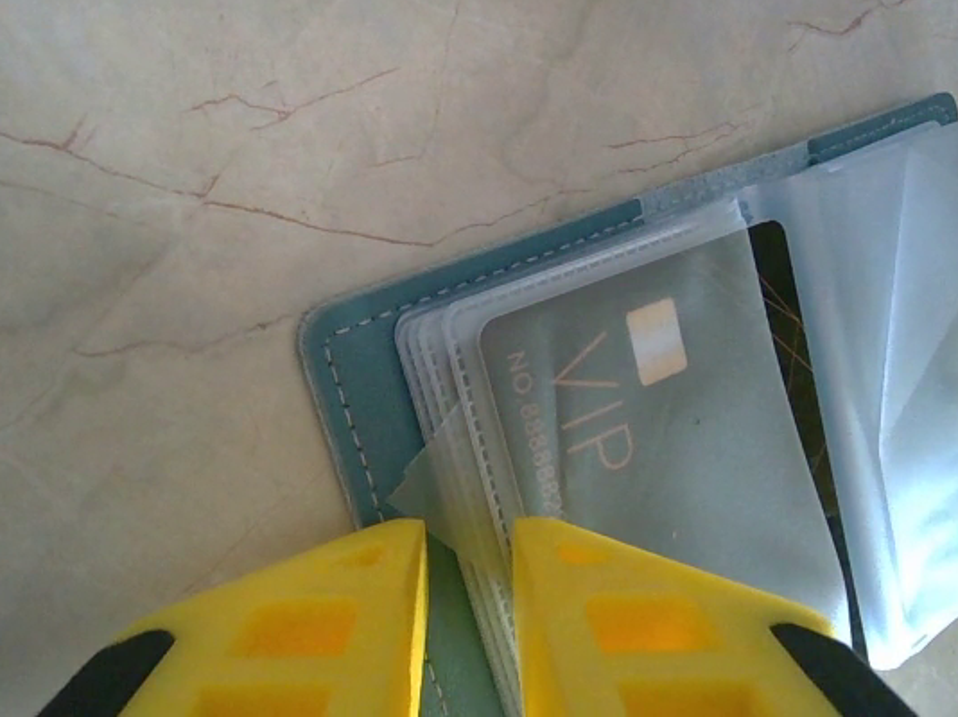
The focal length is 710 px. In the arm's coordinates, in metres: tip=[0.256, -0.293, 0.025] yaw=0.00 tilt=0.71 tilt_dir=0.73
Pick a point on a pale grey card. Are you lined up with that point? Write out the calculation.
Pale grey card: pixel (670, 431)
Where the gripper would land if it went straight down: (465, 554)
Error right in the picture ≈ 0.029 m
Error up in the picture ≈ 0.014 m
Picture right, in the arm's axes = (cos(yaw), sin(yaw)) = (cos(0.00), sin(0.00)) = (1.000, 0.000)
Picture up, in the arm's axes = (-sin(yaw), cos(yaw)) = (0.000, 1.000)
Move = error right × picture right + error up × picture up = 0.029 × (1.000, 0.000) + 0.014 × (0.000, 1.000) = (0.029, 0.014) m
New position = tip + move = (0.256, -0.293) + (0.029, 0.014) = (0.285, -0.279) m
Distance to move = √(0.029² + 0.014²) = 0.032 m
Lined up (within 0.02 m)? 0.032 ≥ 0.02, so no
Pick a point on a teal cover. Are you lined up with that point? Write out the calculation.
Teal cover: pixel (356, 377)
Where the gripper would land if it went straight down: (465, 554)
Error right in the picture ≈ -0.013 m
Error up in the picture ≈ 0.024 m
Picture right, in the arm's axes = (cos(yaw), sin(yaw)) = (cos(0.00), sin(0.00)) = (1.000, 0.000)
Picture up, in the arm's axes = (-sin(yaw), cos(yaw)) = (0.000, 1.000)
Move = error right × picture right + error up × picture up = -0.013 × (1.000, 0.000) + 0.024 × (0.000, 1.000) = (-0.013, 0.024) m
New position = tip + move = (0.256, -0.293) + (-0.013, 0.024) = (0.243, -0.269) m
Distance to move = √((-0.013)² + 0.024²) = 0.027 m
Lined up (within 0.02 m)? 0.027 ≥ 0.02, so no
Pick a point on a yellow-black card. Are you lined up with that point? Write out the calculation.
Yellow-black card: pixel (786, 323)
Where the gripper would land if it went straight down: (465, 554)
Error right in the picture ≈ 0.054 m
Error up in the picture ≈ 0.029 m
Picture right, in the arm's axes = (cos(yaw), sin(yaw)) = (cos(0.00), sin(0.00)) = (1.000, 0.000)
Picture up, in the arm's axes = (-sin(yaw), cos(yaw)) = (0.000, 1.000)
Move = error right × picture right + error up × picture up = 0.054 × (1.000, 0.000) + 0.029 × (0.000, 1.000) = (0.054, 0.029) m
New position = tip + move = (0.256, -0.293) + (0.054, 0.029) = (0.310, -0.264) m
Distance to move = √(0.054² + 0.029²) = 0.061 m
Lined up (within 0.02 m)? 0.061 ≥ 0.02, so no
